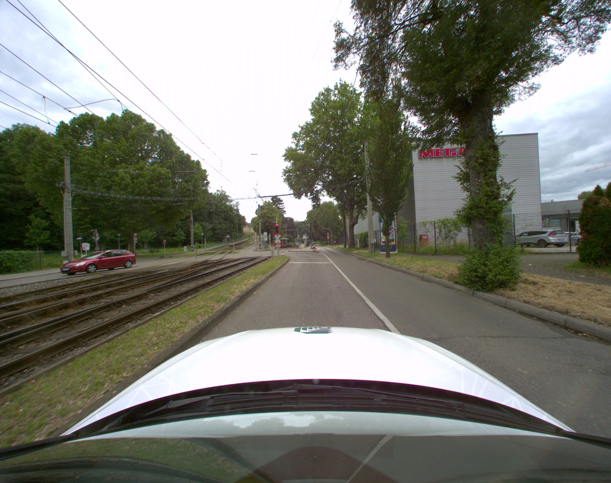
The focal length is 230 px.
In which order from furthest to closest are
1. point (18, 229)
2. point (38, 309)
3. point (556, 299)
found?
point (18, 229) > point (38, 309) > point (556, 299)

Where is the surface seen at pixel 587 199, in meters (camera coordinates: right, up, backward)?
(10.16, 1.48, -8.36)

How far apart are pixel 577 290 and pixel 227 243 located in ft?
268

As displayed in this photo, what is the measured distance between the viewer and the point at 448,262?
11.8 meters

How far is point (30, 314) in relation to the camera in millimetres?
5400

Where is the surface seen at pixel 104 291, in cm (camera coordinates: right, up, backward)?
(-728, -178, -811)

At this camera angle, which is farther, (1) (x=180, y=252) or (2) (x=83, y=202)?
(1) (x=180, y=252)

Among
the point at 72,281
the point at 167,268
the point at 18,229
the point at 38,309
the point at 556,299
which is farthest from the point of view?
the point at 18,229

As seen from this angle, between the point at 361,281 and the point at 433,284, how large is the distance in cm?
242

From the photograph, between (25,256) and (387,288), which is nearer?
(387,288)

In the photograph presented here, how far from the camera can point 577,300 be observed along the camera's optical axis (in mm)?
4428

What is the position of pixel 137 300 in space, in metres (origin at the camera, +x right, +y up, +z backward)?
(-5.32, -1.85, -7.07)

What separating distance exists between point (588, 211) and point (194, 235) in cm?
7084

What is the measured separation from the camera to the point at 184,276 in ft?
38.1

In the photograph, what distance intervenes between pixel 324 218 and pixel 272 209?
17771mm

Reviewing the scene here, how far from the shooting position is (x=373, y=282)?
8.45m

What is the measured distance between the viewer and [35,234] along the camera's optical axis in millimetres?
36556

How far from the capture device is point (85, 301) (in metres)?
7.08

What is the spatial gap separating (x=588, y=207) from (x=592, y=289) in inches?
216

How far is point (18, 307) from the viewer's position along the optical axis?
6.72 meters

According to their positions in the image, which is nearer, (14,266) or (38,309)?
(38,309)

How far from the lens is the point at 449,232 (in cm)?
1721

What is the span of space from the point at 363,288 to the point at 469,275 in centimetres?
293
